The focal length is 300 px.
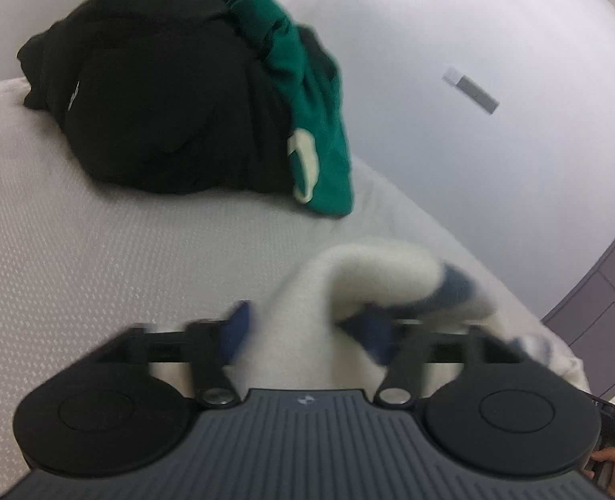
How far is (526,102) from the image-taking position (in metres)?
1.214

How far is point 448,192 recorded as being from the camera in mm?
1613

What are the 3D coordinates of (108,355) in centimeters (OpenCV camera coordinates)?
(-6.2, 3.3, 7.5)

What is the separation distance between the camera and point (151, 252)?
0.255m

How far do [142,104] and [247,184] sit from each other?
177 mm

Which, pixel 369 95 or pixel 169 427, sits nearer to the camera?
pixel 169 427

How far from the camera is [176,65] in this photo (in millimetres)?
274

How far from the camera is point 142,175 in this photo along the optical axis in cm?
29.3

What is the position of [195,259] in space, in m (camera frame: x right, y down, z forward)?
(-0.109, 0.010, 0.280)

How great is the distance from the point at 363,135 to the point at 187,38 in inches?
61.40

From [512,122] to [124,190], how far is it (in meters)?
1.817

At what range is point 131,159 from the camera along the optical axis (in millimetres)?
280

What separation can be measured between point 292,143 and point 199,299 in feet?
0.822

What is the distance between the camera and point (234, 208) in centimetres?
36.7

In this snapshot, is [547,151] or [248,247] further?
[547,151]

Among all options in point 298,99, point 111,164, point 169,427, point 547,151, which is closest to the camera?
point 169,427

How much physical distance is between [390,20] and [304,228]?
1682mm

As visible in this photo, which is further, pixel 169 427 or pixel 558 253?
pixel 558 253

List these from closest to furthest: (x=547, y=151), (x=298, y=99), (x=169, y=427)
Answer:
(x=169, y=427)
(x=298, y=99)
(x=547, y=151)

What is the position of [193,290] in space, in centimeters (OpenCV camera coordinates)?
(-10.2, 3.7, 25.4)

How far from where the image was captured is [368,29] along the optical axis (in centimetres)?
141.8

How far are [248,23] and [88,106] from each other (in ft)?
0.772

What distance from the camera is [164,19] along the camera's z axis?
9.95 inches
